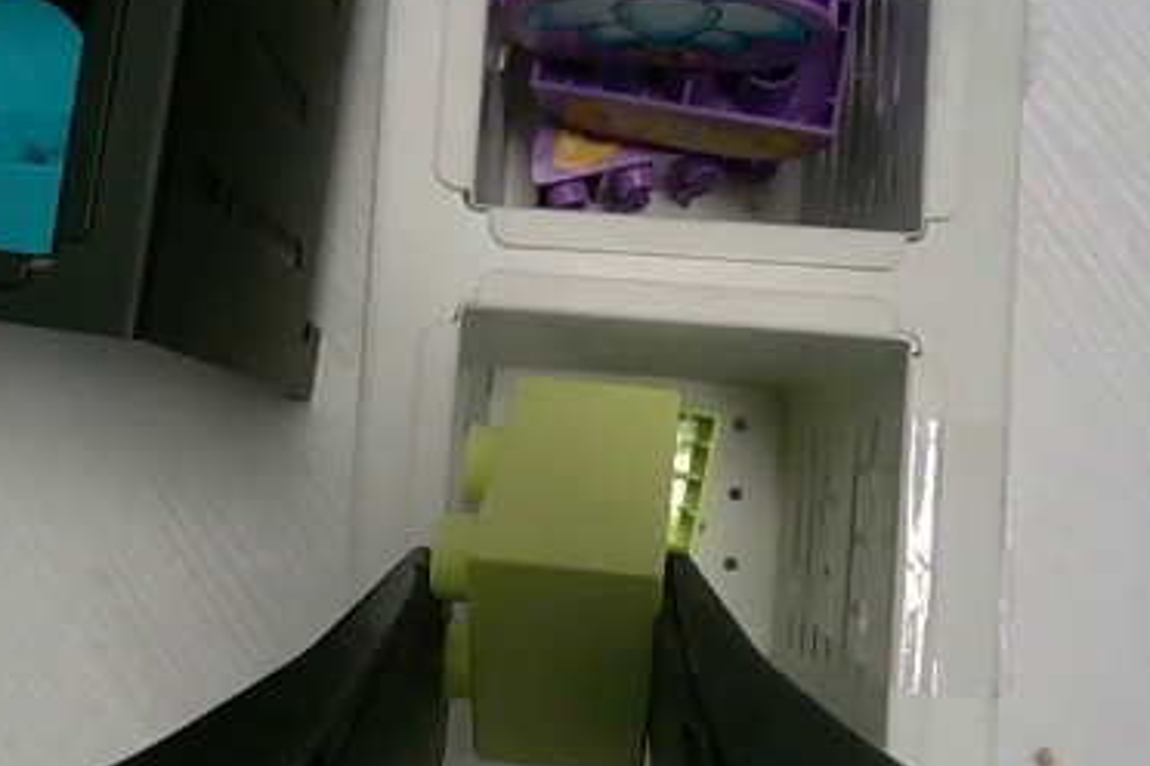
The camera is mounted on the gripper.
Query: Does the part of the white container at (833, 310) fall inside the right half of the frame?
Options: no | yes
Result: yes
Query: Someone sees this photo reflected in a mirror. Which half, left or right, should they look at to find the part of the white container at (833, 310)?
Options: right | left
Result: left
